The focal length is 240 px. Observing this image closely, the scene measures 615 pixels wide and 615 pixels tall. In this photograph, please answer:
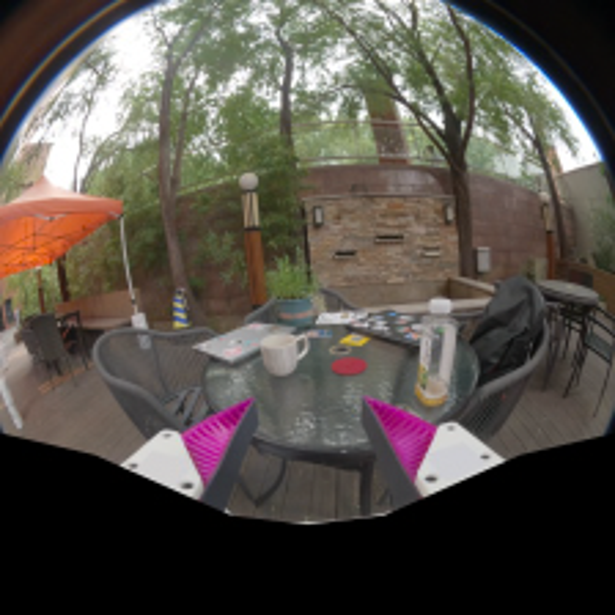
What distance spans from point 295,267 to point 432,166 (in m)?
3.534

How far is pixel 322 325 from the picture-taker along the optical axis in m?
0.919

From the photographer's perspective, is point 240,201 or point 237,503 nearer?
point 237,503

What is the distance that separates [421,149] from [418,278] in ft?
7.008

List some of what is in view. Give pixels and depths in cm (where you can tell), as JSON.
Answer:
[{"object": "tall clear glass", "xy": [437, 361]}, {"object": "stone wall", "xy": [385, 226], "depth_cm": 317.5}, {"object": "dark bag", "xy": [509, 325], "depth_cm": 57.8}, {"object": "white pitcher", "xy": [281, 352], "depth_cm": 51.9}, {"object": "orange umbrella", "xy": [48, 226]}, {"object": "round glass table", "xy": [325, 407]}]

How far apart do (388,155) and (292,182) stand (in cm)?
162.9

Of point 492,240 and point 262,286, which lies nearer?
point 262,286

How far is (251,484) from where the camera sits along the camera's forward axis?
1.017 m

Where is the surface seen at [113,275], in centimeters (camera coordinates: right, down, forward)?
(-337.6, -52.1, 308.1)

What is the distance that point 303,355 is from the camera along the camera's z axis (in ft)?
2.154

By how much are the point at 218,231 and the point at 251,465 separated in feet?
9.382

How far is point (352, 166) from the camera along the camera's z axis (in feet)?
9.817

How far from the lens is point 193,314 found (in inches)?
125.34

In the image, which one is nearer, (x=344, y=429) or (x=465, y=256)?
(x=344, y=429)

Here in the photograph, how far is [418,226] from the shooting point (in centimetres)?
316.4

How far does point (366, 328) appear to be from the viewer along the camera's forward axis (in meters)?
0.756

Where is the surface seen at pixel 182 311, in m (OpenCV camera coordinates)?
(-1.679, 0.075, 2.883)

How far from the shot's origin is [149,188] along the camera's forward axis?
2727 millimetres
